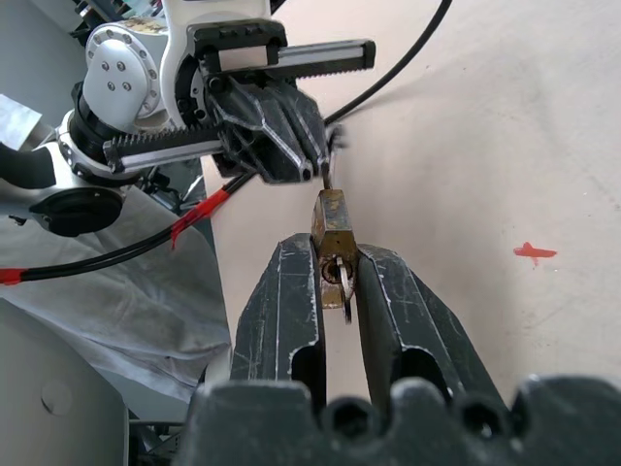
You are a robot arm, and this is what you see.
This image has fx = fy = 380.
[INFO] depth order the red cross at (534, 252) vs the brass padlock at (332, 221) - farther: The red cross
[INFO] pixel (343, 223) observed depth: 9.6 centimetres
[INFO] estimated depth of pixel (561, 197): 17.4 centimetres
[INFO] nearer of pixel (610, 283) and pixel (411, 212): Pixel (610, 283)
[INFO] depth to pixel (17, 335): 20.2 centimetres
[INFO] pixel (334, 279) compared to pixel (594, 258), nearer: Pixel (334, 279)
[INFO] the red cross at (534, 252) ↔ pixel (343, 223) distance: 11.6 centimetres
